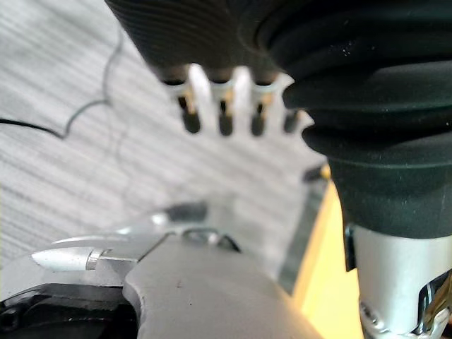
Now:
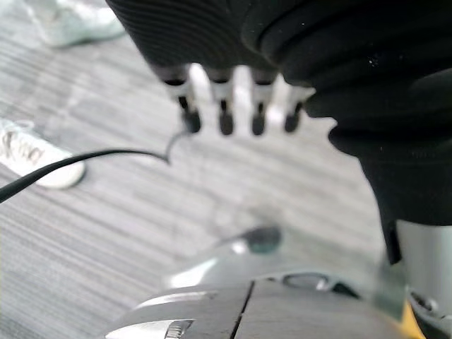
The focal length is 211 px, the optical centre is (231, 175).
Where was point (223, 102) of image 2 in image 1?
on the gripper
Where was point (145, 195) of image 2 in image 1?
[55, 159]
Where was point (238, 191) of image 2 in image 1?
[168, 166]
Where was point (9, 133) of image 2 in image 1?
out of view
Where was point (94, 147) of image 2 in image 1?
out of view
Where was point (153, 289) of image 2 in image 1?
hidden
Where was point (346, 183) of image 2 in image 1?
[273, 169]
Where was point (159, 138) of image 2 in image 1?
[79, 95]
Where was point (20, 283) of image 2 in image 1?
out of view
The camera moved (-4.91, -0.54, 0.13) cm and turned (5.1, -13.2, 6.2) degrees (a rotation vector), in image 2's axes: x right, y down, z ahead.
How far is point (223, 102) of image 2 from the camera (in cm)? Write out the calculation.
In image 1: it moves with the camera, so can't triangulate
Depth by eye ≈ 17.8 cm
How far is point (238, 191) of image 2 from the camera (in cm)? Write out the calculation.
In image 1: (168, 166)
Lens distortion: small
Without the rotation = (168, 166) rotated by (-5.1, 13.2, -6.2) degrees = (219, 189)
Shift in x = 219 - 238 = -19 px
Pixels from centre = 219 - 231 = -12 px
Depth = (focal length * move right - pixels from centre * move ahead) / shift = (211 * (-4.91) - (-12) * 0.13) / (-19) = (-1036.01 - (-1.56)) / (-19) = -1034.45 / (-19) = 54.4 cm
